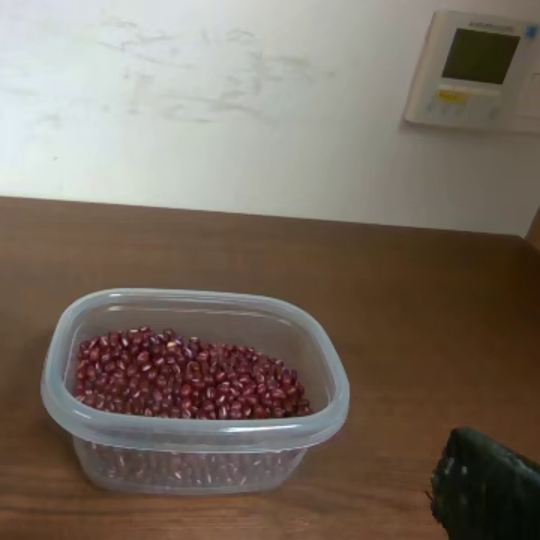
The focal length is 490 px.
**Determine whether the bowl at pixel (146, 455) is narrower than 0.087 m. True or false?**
false

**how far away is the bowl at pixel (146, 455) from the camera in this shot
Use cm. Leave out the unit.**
24.0

